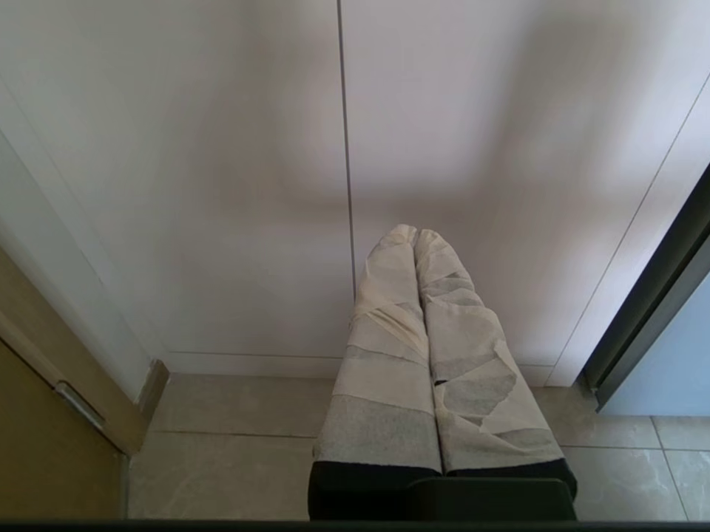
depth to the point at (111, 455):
101.4 cm.
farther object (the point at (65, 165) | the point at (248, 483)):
The point at (248, 483).
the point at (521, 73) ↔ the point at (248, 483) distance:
96.9 cm.
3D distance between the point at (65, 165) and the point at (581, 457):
118.8 cm.
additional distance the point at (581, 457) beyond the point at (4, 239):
42.8 cm.
